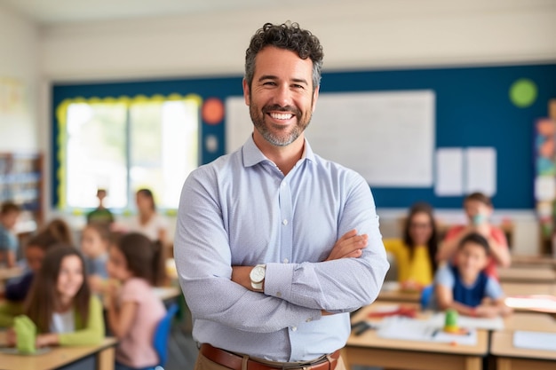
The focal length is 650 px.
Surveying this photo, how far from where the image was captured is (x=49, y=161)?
926 cm

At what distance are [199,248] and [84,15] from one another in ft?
25.1

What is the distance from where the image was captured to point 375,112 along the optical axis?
774 cm

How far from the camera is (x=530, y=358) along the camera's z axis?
2.77 meters

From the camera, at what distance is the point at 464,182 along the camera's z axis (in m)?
7.53

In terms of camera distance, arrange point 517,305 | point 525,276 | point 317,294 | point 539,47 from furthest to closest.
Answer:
point 539,47 > point 525,276 > point 517,305 > point 317,294

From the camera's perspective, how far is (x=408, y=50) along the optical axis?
7.54 metres

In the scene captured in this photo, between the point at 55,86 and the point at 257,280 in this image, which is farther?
the point at 55,86

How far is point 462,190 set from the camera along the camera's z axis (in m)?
7.54

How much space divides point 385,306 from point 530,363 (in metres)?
1.18

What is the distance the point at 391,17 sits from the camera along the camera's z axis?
758 centimetres

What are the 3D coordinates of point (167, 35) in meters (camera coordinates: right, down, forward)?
(-1.46, -1.98, 8.50)

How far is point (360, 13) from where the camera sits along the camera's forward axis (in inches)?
303

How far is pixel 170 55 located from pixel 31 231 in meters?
2.96

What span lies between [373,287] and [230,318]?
0.40 meters

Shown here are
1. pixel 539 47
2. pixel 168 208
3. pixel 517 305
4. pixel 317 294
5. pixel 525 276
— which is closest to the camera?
pixel 317 294

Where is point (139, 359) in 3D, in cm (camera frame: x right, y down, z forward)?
(-74, 93, 343)

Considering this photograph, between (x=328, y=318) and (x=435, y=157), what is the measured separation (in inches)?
241

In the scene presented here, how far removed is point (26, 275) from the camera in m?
4.21

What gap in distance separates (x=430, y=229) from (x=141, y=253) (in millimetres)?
2170

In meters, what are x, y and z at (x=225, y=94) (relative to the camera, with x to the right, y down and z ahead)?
(-0.68, -1.17, 8.36)

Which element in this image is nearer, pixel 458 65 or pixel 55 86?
pixel 458 65
